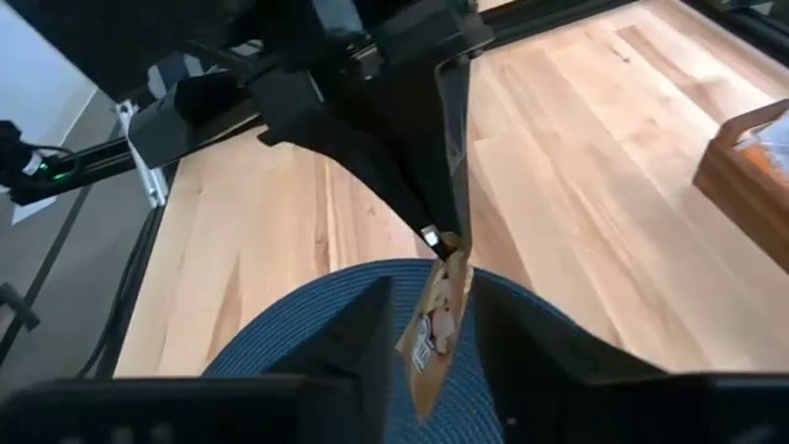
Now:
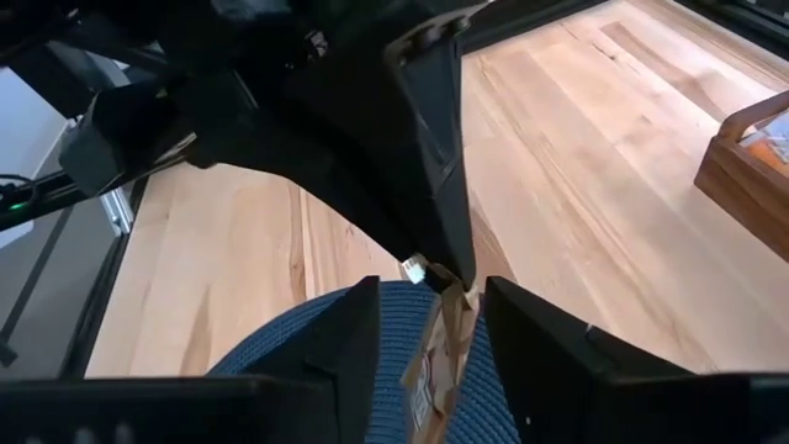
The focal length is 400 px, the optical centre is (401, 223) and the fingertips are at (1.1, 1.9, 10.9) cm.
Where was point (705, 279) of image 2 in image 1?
[695, 269]
